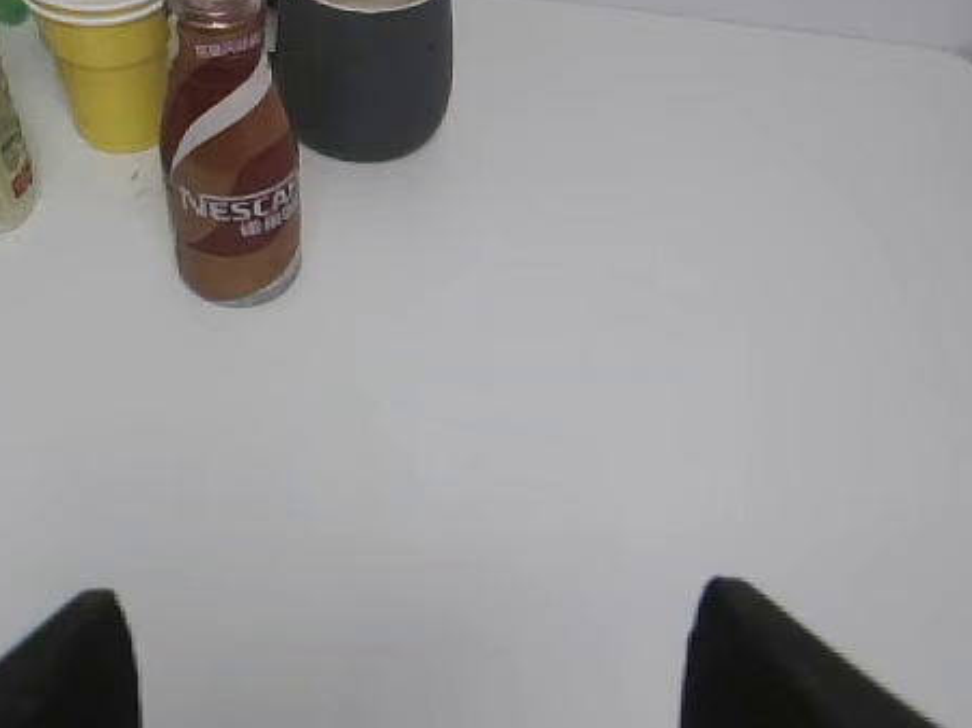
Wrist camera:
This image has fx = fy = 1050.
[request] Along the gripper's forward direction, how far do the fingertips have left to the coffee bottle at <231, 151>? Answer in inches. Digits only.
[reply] 12.6
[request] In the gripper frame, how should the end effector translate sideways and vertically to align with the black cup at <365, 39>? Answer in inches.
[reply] 0.6 to the left / 1.7 up
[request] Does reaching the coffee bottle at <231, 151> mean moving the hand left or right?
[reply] left
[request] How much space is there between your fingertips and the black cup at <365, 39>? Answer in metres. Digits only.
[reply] 0.417
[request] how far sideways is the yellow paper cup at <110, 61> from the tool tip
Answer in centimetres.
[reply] 13.2 to the left
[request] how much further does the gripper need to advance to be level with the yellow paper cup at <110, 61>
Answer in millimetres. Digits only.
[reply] 416
